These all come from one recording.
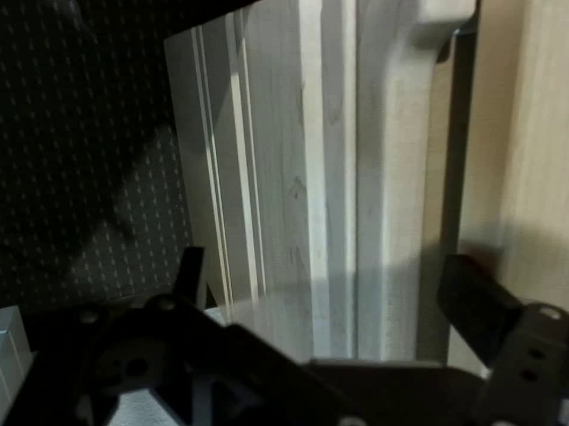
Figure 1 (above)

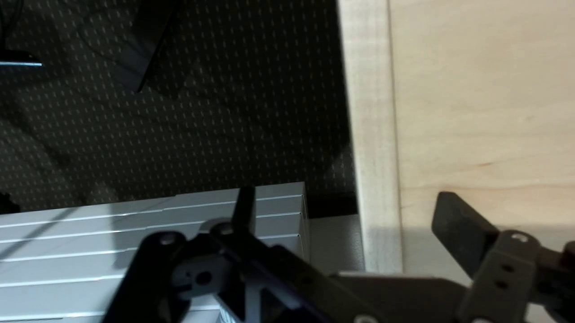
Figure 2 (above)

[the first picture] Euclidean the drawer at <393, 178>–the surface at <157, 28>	0.708 metres
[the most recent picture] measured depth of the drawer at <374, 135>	0.148 metres
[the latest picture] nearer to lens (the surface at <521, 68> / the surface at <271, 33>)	the surface at <521, 68>
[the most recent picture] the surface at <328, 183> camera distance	0.921 metres
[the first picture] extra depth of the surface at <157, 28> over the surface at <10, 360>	0.167 metres
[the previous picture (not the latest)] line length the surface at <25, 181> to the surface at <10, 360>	0.323 metres
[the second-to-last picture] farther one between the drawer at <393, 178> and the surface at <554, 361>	the drawer at <393, 178>
